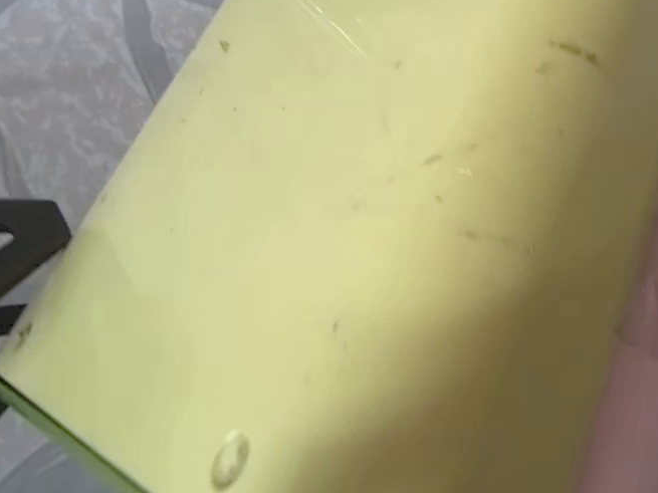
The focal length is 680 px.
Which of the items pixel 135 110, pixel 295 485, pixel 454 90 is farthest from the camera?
pixel 135 110

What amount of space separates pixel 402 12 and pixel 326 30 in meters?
0.04

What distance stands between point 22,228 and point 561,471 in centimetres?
19.5

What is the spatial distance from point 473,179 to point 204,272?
0.08 m

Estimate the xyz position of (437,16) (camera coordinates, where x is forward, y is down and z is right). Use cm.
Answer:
(16.9, -5.5, 2.8)

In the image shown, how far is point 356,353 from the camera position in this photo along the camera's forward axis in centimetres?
13.2

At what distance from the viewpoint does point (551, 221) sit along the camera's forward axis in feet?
0.45

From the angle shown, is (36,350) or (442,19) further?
(36,350)

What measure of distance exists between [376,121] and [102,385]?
0.09 m

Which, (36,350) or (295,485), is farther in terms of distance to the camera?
(36,350)

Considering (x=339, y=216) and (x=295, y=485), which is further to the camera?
(x=339, y=216)

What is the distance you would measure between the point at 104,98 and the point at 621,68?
496 mm

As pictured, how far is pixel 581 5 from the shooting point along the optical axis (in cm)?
14.5

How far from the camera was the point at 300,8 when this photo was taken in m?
0.23

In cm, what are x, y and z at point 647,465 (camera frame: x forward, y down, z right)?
(16.0, 5.2, 8.0)

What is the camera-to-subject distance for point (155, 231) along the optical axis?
8.77 inches

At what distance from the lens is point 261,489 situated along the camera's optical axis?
0.13 metres

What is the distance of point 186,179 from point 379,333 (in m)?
0.11

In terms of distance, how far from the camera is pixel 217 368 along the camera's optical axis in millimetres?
159

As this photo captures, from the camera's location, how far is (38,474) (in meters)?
0.60

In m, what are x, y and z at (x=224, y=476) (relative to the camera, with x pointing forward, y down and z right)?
(0.136, 0.039, -0.017)

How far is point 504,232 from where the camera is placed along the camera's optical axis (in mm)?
133

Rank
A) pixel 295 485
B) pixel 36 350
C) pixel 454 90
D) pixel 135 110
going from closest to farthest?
pixel 295 485
pixel 454 90
pixel 36 350
pixel 135 110
